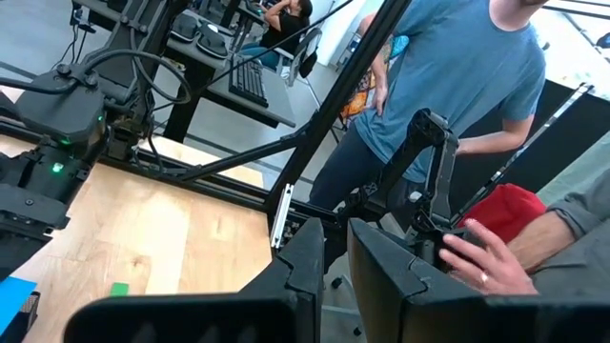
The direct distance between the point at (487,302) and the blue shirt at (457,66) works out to 1024 mm.
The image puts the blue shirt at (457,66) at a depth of 907 mm.
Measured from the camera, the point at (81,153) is 335 mm away.
